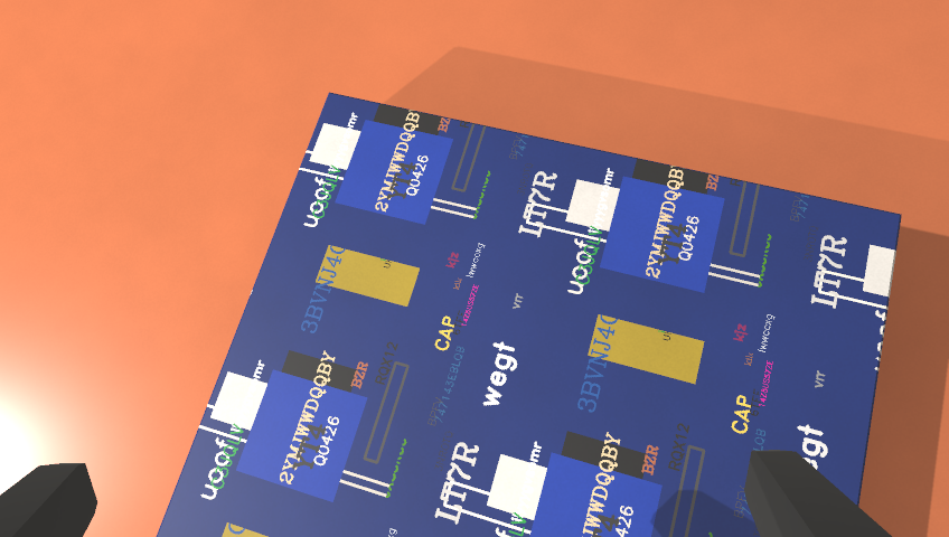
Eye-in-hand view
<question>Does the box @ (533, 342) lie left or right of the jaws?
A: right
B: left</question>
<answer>A: right</answer>
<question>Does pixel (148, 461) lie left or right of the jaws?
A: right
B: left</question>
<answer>B: left</answer>
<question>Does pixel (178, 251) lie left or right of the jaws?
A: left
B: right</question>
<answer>A: left</answer>
